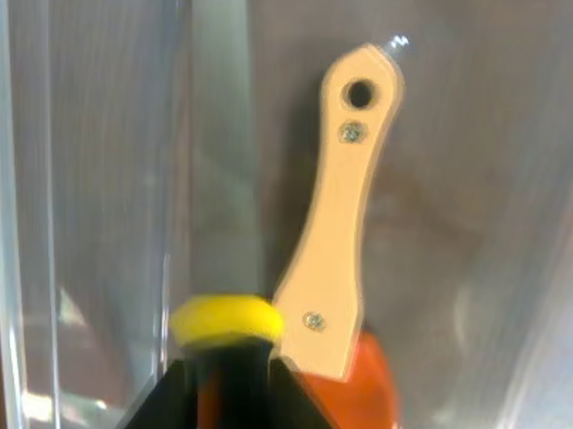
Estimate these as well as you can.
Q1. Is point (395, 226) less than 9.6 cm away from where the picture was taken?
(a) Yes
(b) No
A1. (b)

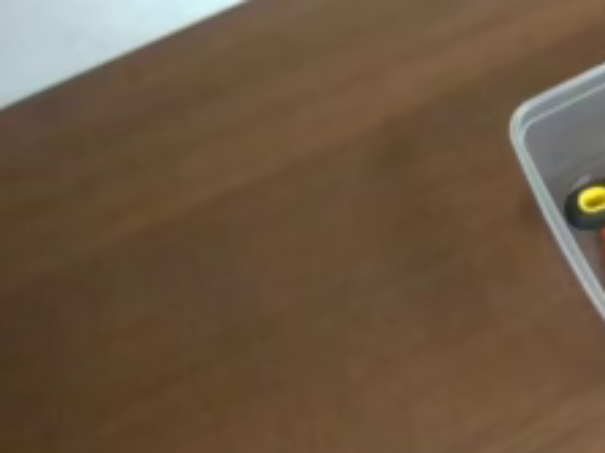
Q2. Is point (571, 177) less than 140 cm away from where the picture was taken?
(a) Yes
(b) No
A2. (a)

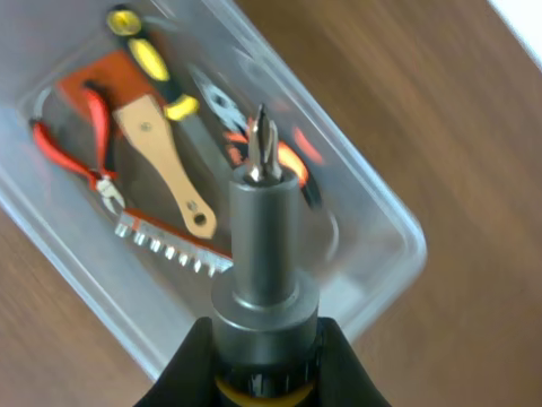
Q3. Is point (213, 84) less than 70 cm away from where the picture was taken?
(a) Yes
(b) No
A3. (a)

